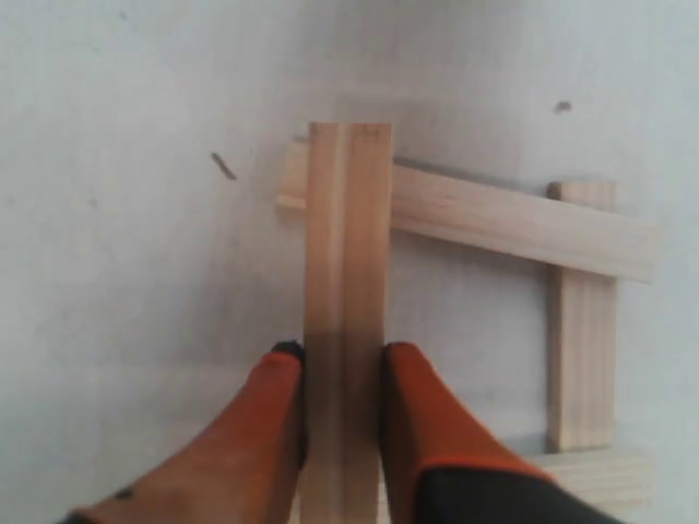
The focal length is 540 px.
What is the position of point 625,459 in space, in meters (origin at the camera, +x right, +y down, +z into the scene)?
(0.082, 0.065, 0.161)

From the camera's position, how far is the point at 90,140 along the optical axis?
0.134 m

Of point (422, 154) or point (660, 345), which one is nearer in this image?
point (422, 154)

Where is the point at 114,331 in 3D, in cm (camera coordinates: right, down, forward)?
(-6.0, 2.4, 13.9)

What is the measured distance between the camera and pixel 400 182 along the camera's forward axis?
0.457ft

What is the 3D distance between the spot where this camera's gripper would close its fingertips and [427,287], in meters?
0.045

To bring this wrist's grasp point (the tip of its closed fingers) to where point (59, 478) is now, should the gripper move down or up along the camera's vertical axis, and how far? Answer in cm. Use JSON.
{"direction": "down", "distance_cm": 3.0}

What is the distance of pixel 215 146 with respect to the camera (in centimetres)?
14.0

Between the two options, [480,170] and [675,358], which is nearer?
[480,170]

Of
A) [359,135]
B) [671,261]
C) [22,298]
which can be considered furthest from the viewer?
[671,261]

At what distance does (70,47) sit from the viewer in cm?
13.2

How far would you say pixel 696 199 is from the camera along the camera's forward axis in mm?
169

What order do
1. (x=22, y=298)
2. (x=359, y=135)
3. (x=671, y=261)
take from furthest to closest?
(x=671, y=261) > (x=22, y=298) > (x=359, y=135)

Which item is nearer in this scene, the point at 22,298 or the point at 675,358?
the point at 22,298

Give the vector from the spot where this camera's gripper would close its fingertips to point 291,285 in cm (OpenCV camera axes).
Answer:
(-1.5, -1.9, 2.5)

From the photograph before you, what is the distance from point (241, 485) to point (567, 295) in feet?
0.409

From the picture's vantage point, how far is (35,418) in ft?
0.450

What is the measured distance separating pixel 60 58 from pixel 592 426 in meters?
0.177

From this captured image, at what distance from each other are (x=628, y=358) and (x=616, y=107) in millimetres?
78

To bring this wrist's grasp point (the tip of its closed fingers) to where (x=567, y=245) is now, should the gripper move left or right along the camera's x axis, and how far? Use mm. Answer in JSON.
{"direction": "right", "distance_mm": 60}

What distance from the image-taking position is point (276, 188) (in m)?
0.144

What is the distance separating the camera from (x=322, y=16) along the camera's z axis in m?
0.143

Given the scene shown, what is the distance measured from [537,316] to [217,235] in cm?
9.6

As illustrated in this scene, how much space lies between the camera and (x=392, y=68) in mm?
146

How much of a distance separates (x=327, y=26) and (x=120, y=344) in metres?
0.099

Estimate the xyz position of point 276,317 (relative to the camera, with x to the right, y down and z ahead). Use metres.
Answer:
(-0.019, 0.021, 0.146)

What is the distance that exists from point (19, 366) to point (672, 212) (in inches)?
7.45
